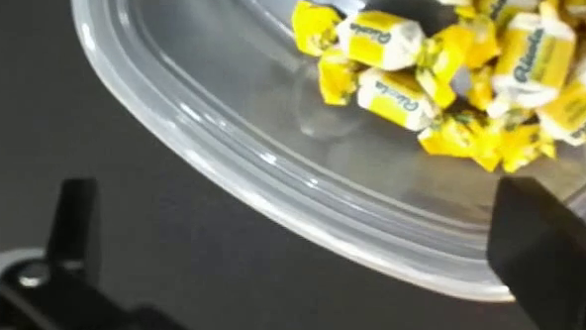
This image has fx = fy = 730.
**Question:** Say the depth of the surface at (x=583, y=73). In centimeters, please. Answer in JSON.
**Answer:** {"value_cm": 21.9}

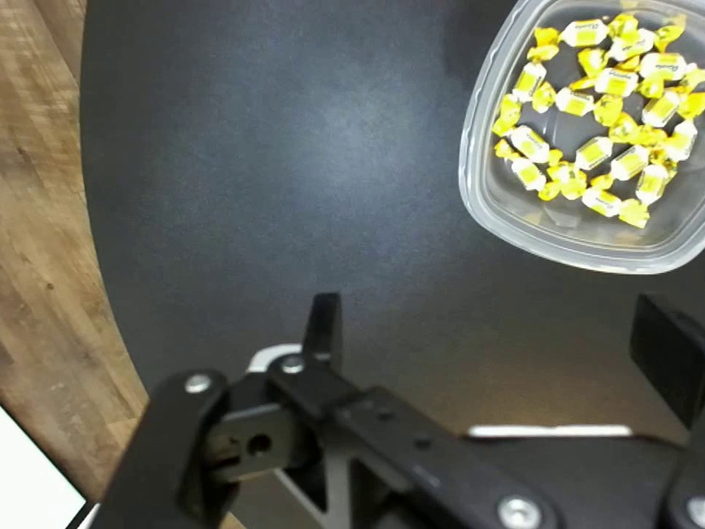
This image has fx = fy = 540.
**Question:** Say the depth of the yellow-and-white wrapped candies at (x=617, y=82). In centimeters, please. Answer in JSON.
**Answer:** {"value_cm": 35.2}

